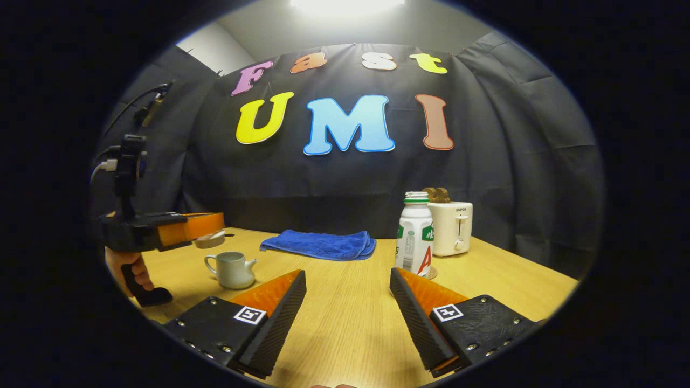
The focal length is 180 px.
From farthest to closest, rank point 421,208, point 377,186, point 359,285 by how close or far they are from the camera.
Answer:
point 377,186, point 359,285, point 421,208

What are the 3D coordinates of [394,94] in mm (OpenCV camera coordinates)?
(213, -511, 591)

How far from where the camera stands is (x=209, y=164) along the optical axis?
682mm

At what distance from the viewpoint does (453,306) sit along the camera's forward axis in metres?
0.063

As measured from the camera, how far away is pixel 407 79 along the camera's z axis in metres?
0.585

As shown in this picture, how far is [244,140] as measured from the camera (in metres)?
0.665

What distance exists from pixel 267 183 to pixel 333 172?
0.287 meters

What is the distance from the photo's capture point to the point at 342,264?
389 millimetres

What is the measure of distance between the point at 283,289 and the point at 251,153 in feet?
2.428

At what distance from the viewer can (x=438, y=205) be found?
1.276 ft

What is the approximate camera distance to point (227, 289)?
0.720 feet

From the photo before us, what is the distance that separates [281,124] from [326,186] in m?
0.372

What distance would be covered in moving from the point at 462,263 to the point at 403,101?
2.301 feet

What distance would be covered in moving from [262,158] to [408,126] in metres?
0.618

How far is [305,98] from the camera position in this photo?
633 millimetres

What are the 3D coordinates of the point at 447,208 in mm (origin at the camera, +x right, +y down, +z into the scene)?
(249, 27, 365)

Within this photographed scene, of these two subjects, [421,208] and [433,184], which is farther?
[433,184]

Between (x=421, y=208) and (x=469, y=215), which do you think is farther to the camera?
(x=469, y=215)

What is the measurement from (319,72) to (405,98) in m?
0.453

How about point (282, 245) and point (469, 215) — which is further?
point (282, 245)

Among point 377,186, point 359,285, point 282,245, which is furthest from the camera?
point 377,186

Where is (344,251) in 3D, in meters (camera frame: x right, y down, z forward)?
(-0.003, 0.164, 0.452)

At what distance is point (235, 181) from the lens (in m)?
0.678
